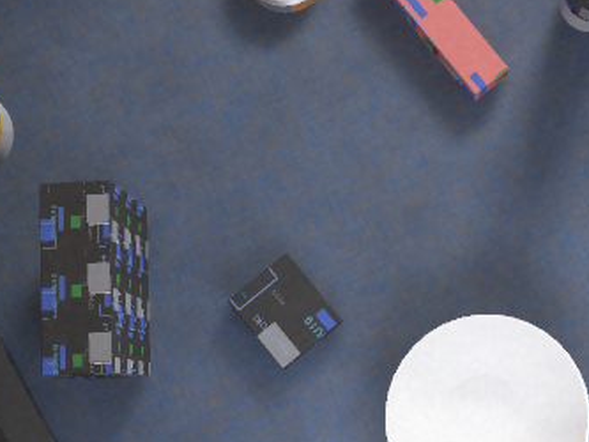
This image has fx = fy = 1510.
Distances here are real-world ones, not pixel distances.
- pixel 428,25 distance from pixel 413,441: 0.4 metres
- pixel 142,320 camera range: 1.4 metres
- sensor-to-pixel 413,441 distance: 1.4 metres
- pixel 428,25 depth estimate: 1.5 metres
